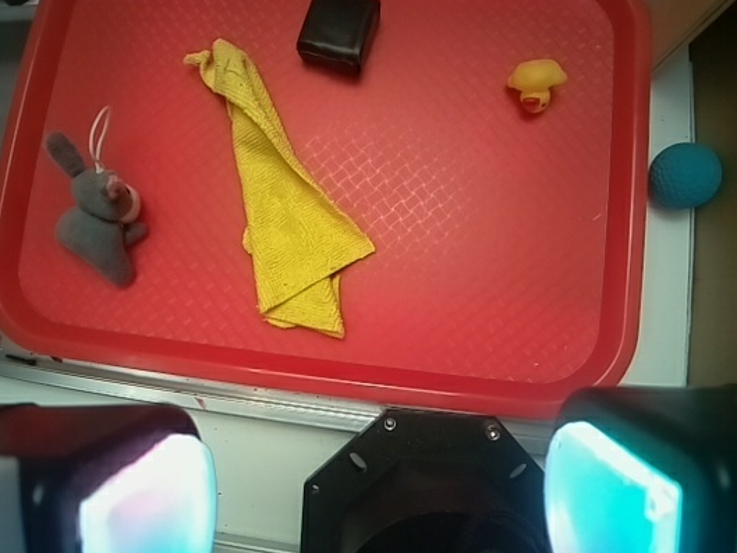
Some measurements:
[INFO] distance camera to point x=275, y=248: 10 inches
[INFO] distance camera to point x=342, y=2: 10 inches
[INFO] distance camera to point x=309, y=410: 10 inches
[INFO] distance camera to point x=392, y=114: 11 inches
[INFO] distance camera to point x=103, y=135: 11 inches
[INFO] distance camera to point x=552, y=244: 10 inches
